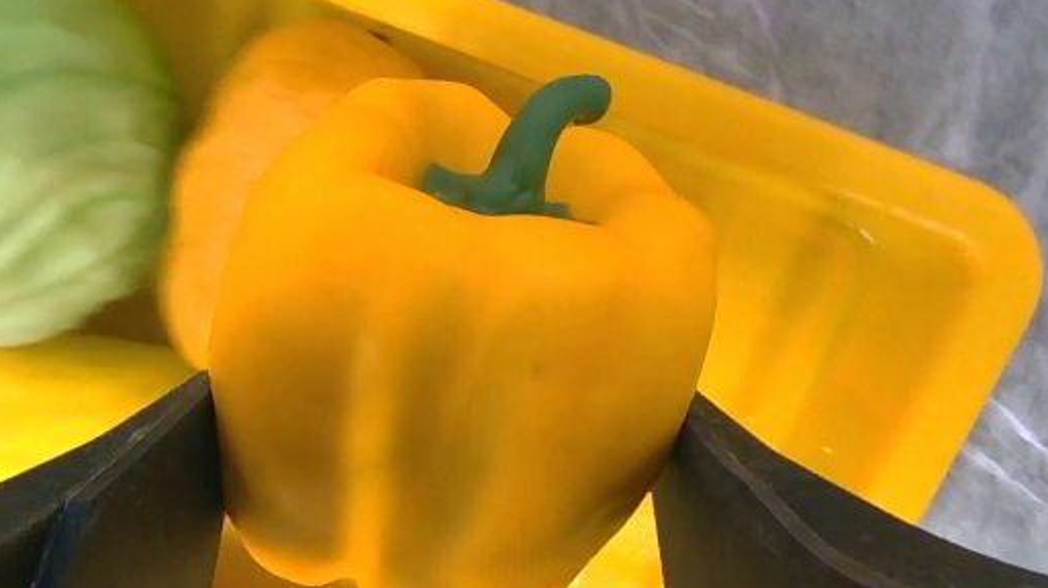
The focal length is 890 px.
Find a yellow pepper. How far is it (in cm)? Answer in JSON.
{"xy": [454, 327], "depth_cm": 10.5}
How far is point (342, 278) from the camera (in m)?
0.105
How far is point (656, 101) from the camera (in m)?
0.169
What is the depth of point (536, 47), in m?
0.171
